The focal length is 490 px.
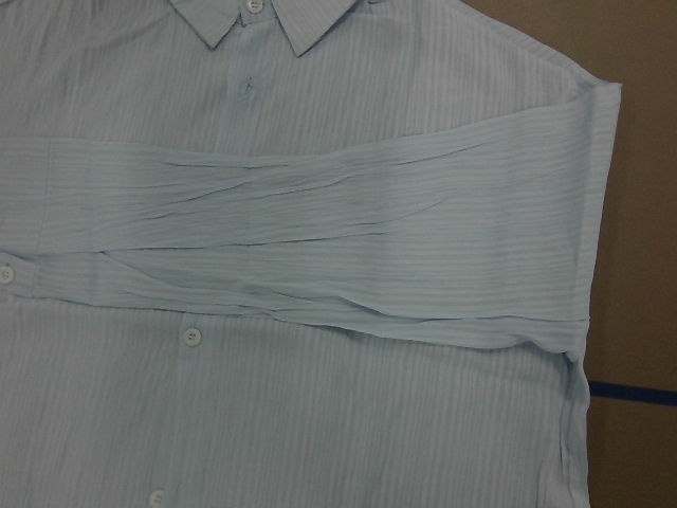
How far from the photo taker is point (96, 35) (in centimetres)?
37.6

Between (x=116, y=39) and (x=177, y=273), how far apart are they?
189 mm

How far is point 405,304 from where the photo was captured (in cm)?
34.2

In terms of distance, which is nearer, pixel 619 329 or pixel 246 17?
pixel 619 329

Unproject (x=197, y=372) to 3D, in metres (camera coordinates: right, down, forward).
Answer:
(-0.099, 0.083, 0.338)

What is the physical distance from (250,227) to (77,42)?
20.0cm

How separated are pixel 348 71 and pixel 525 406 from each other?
273mm

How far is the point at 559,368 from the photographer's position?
0.335 m

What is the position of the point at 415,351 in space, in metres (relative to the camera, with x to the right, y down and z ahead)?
(0.052, 0.069, 0.338)

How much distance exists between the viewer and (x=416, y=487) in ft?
1.069

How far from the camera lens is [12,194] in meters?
0.359

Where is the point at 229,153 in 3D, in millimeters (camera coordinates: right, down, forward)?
(-82, -73, 361)

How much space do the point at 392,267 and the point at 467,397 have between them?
10.2 centimetres

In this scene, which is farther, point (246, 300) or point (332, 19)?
point (332, 19)

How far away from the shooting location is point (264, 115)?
1.199 ft

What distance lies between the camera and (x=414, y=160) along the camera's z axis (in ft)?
1.174

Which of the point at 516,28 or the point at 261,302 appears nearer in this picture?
the point at 261,302

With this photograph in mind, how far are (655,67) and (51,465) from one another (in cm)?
52.1

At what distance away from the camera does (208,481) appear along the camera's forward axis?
1.079ft

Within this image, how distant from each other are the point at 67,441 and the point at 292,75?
1.002ft

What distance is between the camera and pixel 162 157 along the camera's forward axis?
1.185 feet
